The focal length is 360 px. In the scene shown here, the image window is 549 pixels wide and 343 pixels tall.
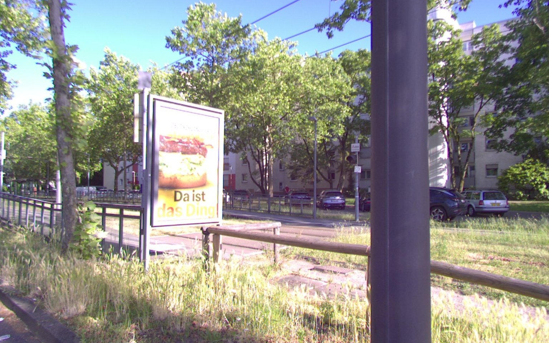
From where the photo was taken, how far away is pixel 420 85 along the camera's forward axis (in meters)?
1.99

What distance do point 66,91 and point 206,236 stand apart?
18.8 ft

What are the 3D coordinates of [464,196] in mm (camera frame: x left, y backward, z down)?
(-8473, -16039, 1083)

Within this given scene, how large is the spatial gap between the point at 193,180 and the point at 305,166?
4004cm

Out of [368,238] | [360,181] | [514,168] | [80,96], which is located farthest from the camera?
[360,181]

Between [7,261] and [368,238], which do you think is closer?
[7,261]

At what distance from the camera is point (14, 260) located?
250 inches

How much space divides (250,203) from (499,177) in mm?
26869

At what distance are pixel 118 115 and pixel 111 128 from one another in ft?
16.0

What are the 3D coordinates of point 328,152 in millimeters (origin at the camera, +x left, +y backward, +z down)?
(-7008, -46636, -2424)

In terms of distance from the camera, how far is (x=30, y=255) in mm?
6908

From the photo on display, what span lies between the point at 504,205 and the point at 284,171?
36.4m

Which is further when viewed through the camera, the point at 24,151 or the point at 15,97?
the point at 24,151

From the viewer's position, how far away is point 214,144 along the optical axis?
6.18 meters

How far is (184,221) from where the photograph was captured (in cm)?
563

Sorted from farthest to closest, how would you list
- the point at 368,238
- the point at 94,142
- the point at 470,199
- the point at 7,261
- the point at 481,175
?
1. the point at 94,142
2. the point at 481,175
3. the point at 470,199
4. the point at 368,238
5. the point at 7,261

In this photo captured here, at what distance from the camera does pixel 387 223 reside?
14.3m

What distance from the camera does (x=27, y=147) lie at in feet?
155

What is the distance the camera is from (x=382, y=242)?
28.0ft

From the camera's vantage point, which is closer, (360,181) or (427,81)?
(427,81)

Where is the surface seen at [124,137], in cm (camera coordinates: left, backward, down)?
(1614, -3816, -352)

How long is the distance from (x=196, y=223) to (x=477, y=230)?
328 inches

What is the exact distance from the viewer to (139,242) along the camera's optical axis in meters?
8.91
